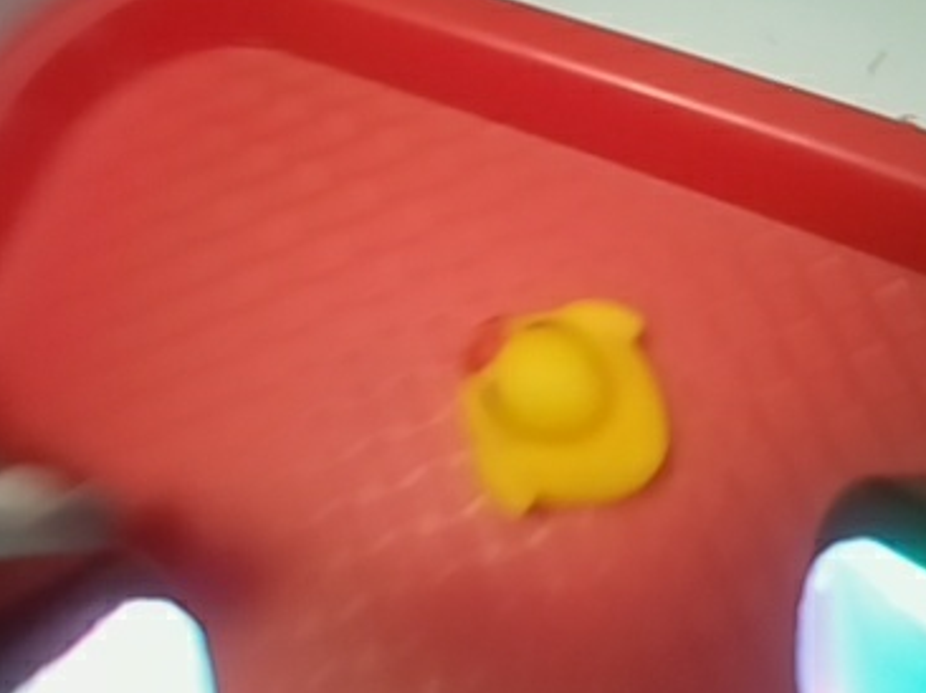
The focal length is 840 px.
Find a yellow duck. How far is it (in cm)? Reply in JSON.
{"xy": [565, 416], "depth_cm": 12.6}
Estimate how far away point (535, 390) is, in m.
0.125
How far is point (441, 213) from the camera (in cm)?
16.1
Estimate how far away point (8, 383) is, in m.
0.162
